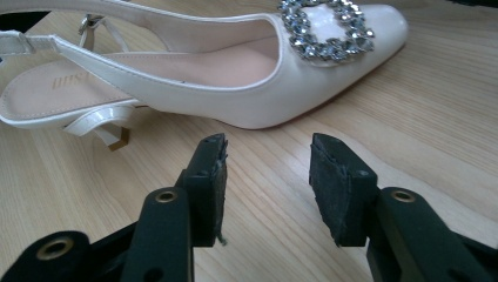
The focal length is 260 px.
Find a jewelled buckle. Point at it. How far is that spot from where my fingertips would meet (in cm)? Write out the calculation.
Where the fingertips would meet: at (268, 155), depth: about 11.2 cm
Jewelled buckle: at (336, 49), depth: about 12.8 cm
Ahead = object depth - fingertip depth = 12.8 - 11.2 = 1.6 cm
Right of the fingertips: about 3.6 cm
Down from the fingertips: about -5.2 cm
Straight-line distance = sqrt(ahead^2 + right^2 + down^2) = sqrt(1.6^2 + 3.6^2 + (-5.2)^2) = 6.5 cm
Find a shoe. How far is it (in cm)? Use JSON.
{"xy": [249, 68], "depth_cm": 17.7}
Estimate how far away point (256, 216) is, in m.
0.138
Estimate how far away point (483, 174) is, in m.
0.114
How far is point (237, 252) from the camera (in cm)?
13.2
